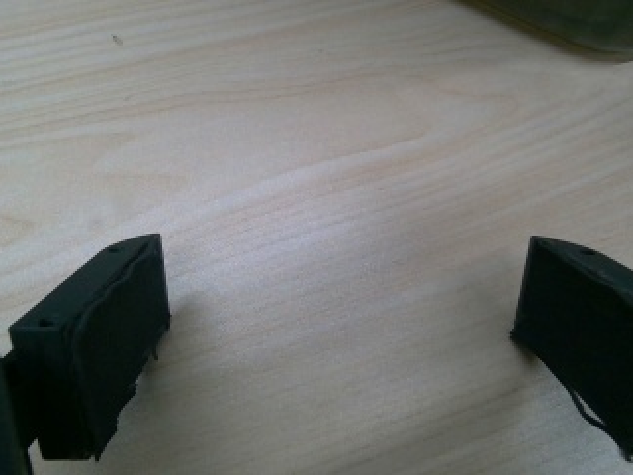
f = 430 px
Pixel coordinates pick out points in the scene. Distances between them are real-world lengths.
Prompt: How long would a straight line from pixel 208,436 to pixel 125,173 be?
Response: 7.6 cm

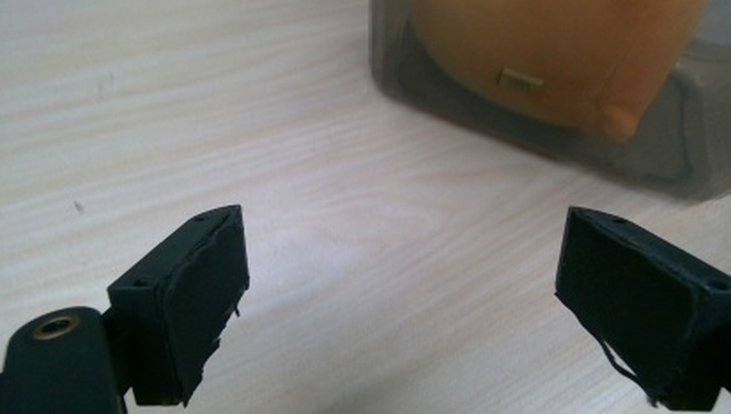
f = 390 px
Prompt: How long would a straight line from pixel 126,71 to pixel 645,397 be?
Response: 29.4 cm

